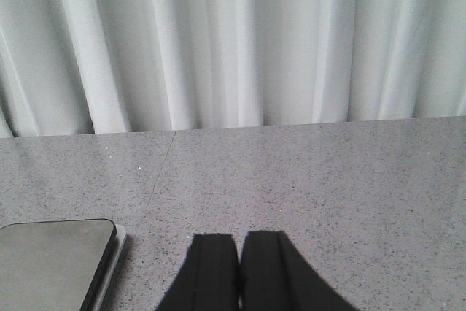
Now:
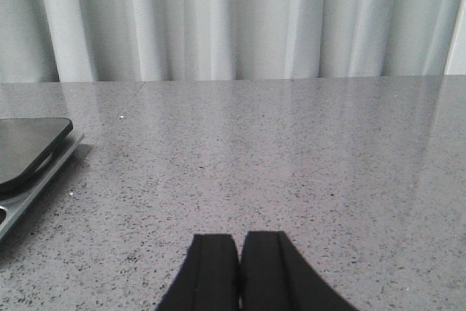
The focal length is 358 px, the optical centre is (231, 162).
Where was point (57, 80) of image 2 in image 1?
[92, 130]
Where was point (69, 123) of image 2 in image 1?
[113, 227]
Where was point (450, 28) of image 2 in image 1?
out of view
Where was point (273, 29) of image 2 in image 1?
[301, 76]
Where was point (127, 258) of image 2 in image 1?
out of view
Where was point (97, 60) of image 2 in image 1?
[129, 112]
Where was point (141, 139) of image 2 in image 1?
[177, 225]
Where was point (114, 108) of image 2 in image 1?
[148, 175]
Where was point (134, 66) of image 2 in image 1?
[164, 114]
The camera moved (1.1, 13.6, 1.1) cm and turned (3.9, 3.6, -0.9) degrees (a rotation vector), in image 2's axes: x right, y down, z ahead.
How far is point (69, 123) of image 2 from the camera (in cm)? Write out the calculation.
Same point in image 1: (113, 227)
Lens distortion: small
With the camera's turn undone = (113, 227) rotated by (-3.9, -3.6, 0.9) degrees = (84, 252)
Disparity in y = 252 - 123 = 129 px
Pixels from centre = 252 - 162 = 90 px
Depth = (focal length * move down - pixels from centre * move ahead) / disparity = (358 * 13.6 - 90 * 1.1) / 129 = (4868.8 - 99) / 129 = 4769.8 / 129 = 37.0 cm
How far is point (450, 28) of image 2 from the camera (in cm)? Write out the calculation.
Same point in image 1: out of view, so can't triangulate
Depth by eye: about 65.8 cm
